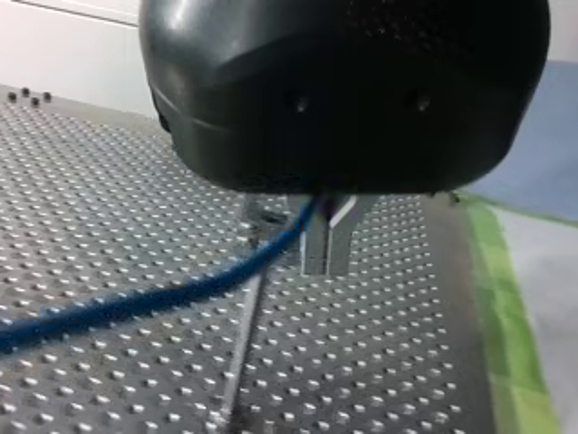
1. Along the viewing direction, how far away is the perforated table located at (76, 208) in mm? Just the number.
471
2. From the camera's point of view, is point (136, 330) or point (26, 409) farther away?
point (136, 330)
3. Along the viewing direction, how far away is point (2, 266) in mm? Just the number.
379
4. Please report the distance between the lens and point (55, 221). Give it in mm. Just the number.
445
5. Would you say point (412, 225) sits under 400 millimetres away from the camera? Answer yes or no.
no
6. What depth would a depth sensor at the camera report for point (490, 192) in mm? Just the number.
729
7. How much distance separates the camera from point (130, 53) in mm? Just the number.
1140
